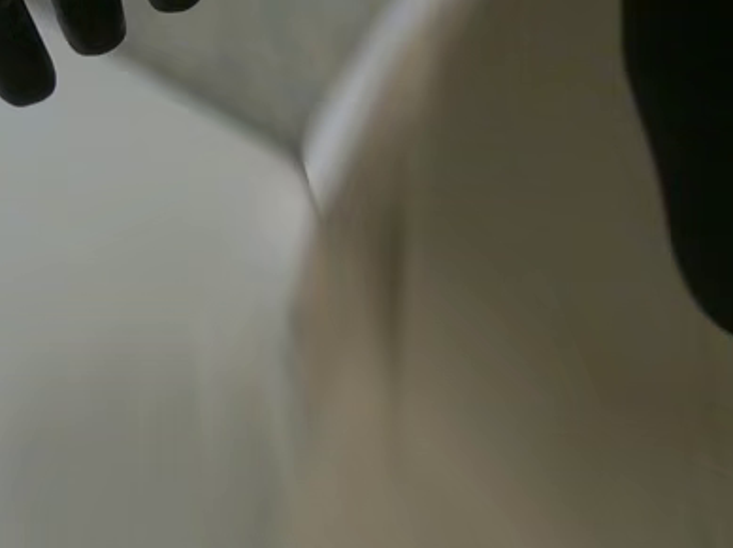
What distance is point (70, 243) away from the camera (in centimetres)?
43.8

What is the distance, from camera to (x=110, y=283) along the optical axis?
1.431 ft

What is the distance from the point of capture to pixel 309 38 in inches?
23.29

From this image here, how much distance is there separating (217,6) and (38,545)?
1.331 feet

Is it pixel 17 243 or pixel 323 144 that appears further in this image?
pixel 323 144

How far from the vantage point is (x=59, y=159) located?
47.2cm

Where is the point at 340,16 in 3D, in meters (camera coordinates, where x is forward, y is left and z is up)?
(0.588, 0.022, 0.207)

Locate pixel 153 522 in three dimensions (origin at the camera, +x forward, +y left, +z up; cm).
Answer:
(38.4, 11.2, -13.1)

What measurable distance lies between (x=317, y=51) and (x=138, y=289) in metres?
0.264

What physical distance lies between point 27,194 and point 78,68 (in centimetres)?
14.2

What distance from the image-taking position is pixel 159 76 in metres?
0.581

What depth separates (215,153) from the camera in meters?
0.580

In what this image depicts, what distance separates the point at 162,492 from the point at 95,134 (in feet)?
0.843

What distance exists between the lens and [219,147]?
0.588 m

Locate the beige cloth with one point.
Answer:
(594, 422)

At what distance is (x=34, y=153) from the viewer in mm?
462
